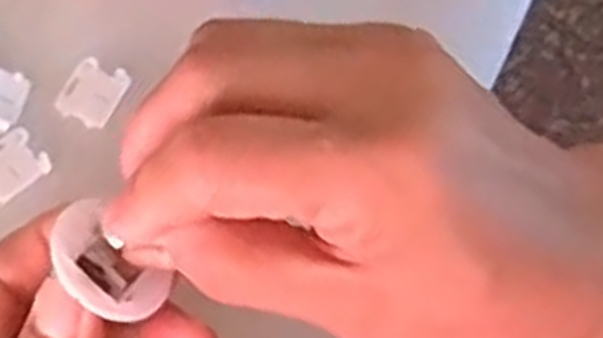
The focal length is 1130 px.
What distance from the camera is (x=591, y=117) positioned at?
3.933 ft

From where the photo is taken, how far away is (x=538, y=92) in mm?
1192

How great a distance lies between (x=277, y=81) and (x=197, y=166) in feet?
0.087

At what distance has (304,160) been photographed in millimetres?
230

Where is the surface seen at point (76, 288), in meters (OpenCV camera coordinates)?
(-0.053, 0.028, 0.263)

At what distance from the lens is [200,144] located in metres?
0.232

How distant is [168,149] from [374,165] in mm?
43

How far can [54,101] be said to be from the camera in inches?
14.43

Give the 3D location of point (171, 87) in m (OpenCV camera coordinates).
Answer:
(-0.029, -0.018, 0.251)

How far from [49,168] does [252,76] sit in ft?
0.441

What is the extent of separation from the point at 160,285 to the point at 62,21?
136mm

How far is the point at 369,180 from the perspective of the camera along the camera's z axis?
0.757 feet

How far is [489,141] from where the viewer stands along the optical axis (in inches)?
9.78

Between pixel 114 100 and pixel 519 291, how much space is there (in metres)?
0.165

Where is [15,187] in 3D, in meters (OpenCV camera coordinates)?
(-0.091, 0.006, 0.350)

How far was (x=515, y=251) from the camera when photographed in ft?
0.818

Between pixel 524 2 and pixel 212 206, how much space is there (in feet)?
0.664

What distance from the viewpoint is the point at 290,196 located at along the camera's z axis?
23.5cm
